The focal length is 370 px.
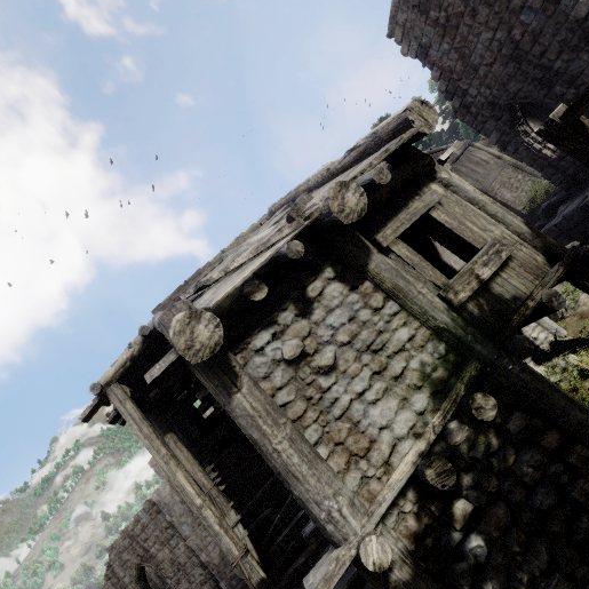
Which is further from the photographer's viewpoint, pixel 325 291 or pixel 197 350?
pixel 325 291

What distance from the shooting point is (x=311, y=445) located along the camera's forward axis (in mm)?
4149

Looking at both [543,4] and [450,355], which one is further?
[543,4]

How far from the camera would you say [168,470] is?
8.37 m

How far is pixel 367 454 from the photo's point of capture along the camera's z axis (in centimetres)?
417

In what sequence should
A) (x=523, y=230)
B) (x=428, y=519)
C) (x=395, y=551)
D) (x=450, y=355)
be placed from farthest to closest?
(x=523, y=230) > (x=450, y=355) > (x=428, y=519) > (x=395, y=551)

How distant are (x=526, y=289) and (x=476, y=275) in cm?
76

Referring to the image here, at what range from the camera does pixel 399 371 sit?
4.65 m

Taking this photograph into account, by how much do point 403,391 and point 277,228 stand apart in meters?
3.29

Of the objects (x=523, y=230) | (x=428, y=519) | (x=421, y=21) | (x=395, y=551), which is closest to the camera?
(x=395, y=551)

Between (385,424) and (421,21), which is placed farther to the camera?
(421,21)

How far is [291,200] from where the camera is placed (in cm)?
964

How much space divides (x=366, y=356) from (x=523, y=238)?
3.18 meters

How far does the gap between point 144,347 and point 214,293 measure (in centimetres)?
548

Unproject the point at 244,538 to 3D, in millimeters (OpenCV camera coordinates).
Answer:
(-1312, 6298, 9164)

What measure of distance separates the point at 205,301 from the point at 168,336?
77 cm

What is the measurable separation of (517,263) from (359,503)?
13.4 feet

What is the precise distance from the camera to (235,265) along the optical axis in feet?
18.4

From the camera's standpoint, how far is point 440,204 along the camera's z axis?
6.00 metres

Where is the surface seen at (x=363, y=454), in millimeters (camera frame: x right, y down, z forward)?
(774, 1831, 4165)

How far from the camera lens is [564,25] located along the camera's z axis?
11.1 m

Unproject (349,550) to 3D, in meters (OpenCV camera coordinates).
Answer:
(0.55, 2.59, 3.64)

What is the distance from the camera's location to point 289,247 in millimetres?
4576
